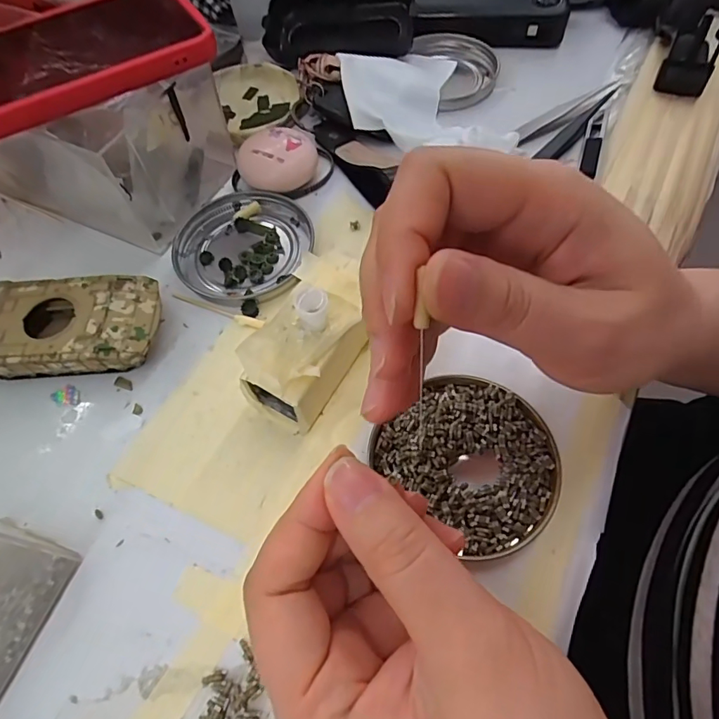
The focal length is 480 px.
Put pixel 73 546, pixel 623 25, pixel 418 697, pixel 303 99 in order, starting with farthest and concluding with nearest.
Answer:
pixel 623 25 → pixel 303 99 → pixel 73 546 → pixel 418 697

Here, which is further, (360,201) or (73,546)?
(360,201)

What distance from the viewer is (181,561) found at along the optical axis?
0.20 metres

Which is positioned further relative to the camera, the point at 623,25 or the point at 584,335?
the point at 623,25

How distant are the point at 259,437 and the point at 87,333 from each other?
0.10 meters

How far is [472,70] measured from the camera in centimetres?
35.9

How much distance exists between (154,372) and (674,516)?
0.30 metres

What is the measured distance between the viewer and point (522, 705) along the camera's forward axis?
0.11m

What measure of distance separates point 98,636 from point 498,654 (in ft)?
0.53

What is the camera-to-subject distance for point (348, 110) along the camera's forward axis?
0.31 metres

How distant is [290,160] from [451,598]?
0.26 meters

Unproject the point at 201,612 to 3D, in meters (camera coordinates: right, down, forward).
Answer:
(-0.063, 0.101, 0.192)

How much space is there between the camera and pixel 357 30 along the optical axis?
371mm

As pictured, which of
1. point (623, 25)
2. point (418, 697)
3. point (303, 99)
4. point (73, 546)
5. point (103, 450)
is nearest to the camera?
point (418, 697)

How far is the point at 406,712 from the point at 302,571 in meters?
0.04

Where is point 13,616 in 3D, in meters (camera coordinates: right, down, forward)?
(-0.132, 0.098, 0.184)

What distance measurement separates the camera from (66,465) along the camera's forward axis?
8.83 inches

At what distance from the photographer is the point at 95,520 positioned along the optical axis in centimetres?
21.2

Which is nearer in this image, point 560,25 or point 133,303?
point 133,303

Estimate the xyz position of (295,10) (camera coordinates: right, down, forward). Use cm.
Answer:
(-4.9, -26.7, 36.9)

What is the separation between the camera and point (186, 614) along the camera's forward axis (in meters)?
0.19

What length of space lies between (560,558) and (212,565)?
0.466ft

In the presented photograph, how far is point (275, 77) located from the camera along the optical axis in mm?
357
